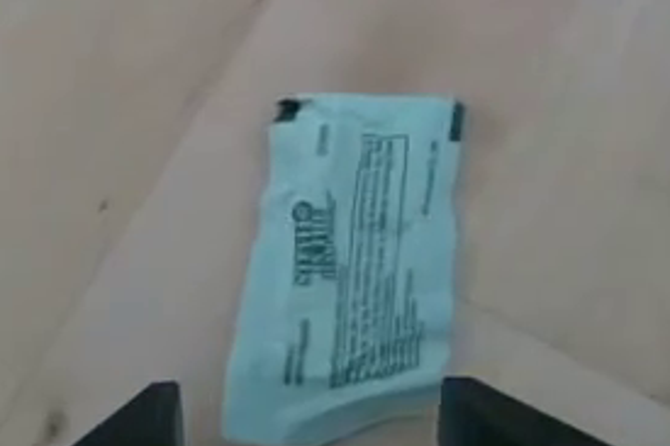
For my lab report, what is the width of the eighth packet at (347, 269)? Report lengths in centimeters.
3.0
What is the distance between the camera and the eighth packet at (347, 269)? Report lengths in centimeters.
11.6
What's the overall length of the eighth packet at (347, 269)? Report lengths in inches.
2.1
